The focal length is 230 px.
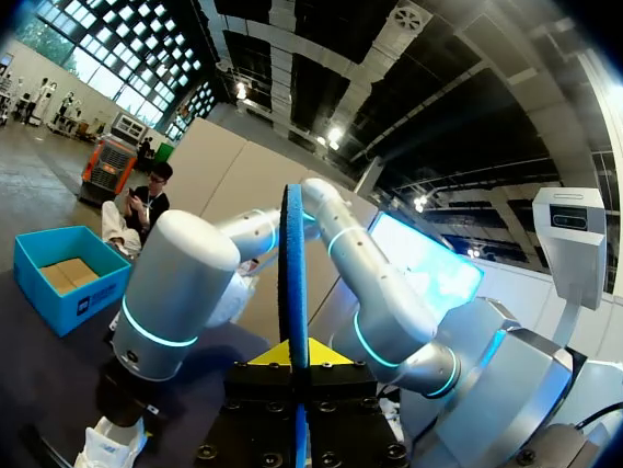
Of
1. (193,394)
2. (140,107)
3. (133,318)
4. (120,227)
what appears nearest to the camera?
(133,318)

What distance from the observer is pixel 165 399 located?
0.387 m

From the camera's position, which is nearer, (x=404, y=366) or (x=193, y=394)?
(x=404, y=366)

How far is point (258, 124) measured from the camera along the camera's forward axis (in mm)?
7299

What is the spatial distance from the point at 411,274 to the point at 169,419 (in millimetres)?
1834

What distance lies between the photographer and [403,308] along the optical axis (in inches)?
12.36

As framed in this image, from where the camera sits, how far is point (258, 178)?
2291 mm

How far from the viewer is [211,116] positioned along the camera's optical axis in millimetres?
7091

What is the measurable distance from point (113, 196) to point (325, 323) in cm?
367.1

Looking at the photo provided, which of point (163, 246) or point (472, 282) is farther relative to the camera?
point (472, 282)

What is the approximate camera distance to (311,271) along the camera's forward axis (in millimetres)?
2174

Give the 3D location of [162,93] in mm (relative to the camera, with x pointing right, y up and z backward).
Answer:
(-4573, 4549, -5167)

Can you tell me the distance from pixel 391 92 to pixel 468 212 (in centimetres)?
420.2

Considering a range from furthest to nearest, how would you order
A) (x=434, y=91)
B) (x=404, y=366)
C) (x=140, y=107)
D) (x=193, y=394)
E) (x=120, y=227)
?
(x=140, y=107) > (x=434, y=91) > (x=120, y=227) > (x=193, y=394) > (x=404, y=366)

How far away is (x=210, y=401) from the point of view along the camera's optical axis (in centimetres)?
48.2

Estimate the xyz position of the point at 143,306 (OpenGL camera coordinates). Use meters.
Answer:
(-0.154, -0.064, -0.164)

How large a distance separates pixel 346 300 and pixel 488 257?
679.7 centimetres

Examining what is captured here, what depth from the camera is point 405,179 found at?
21.751 feet

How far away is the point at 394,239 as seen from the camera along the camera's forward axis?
6.148 feet

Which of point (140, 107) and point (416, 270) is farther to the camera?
point (140, 107)

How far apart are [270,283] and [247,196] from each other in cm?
90.1

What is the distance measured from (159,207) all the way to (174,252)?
2.108 meters

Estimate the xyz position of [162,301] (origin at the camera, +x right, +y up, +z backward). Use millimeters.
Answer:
(-131, -58, -167)
